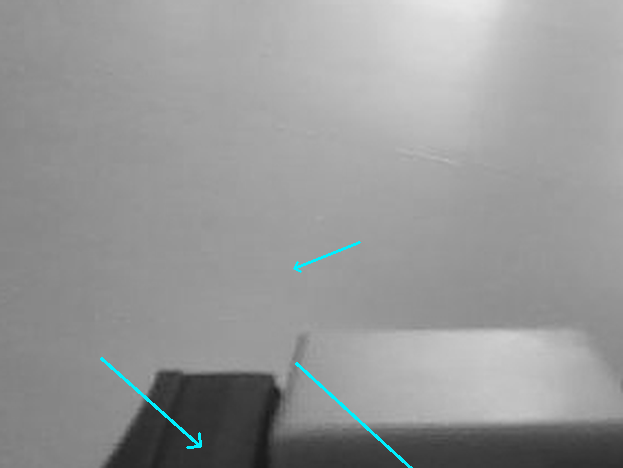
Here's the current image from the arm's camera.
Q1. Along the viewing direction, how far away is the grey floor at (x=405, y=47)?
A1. 7.6 feet

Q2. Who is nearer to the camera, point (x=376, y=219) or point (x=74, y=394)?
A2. point (x=74, y=394)

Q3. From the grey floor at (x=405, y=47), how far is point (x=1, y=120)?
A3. 2.7 feet

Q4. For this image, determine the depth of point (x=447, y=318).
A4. 5.4 feet

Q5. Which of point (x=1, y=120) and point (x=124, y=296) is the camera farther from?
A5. point (x=1, y=120)

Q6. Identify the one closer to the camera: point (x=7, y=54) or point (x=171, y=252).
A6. point (x=171, y=252)

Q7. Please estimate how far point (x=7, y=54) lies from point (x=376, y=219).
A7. 2.8 feet

